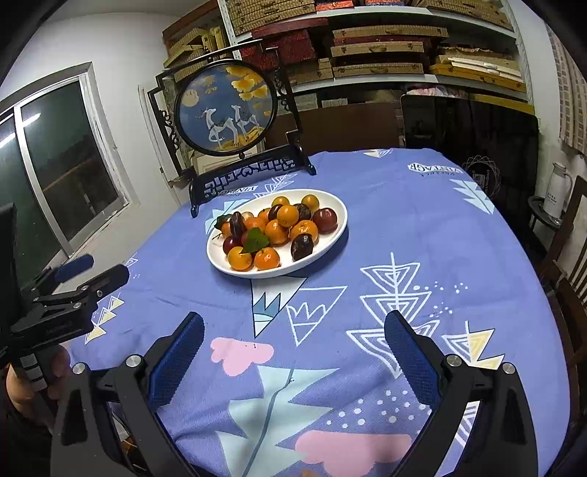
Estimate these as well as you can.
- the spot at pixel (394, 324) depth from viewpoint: 10.0 centimeters.
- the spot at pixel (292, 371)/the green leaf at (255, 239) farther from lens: The green leaf at (255, 239).
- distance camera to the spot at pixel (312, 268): 33.8 centimeters.
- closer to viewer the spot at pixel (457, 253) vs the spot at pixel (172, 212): The spot at pixel (457, 253).
